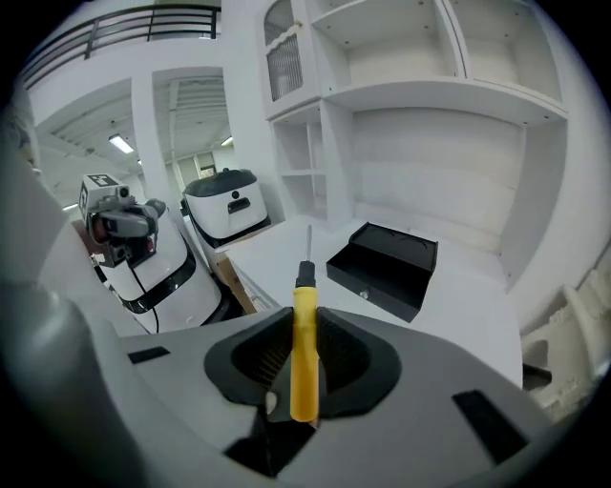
Which one is less deep in the scene, pixel x=190, y=136 or the screwdriver at x=304, y=354?
The screwdriver at x=304, y=354
Would you say pixel x=315, y=162 lies more than 140 cm from where the camera is? (Y/N)
N
How much larger is the depth of pixel x=393, y=176 than that of pixel x=360, y=231?
7.4 cm
does pixel x=321, y=166 exceed 30 cm in distance from the camera
(Y/N)
Y
Judging from the image, how far is pixel x=296, y=164 from the screwdriver at x=304, y=354?
76.8 cm
Work out how far pixel x=296, y=164 is from the camera's viewpoint.
68.9 cm
Find out if pixel x=227, y=223 is farther than 160 cm from the camera
(Y/N)
N
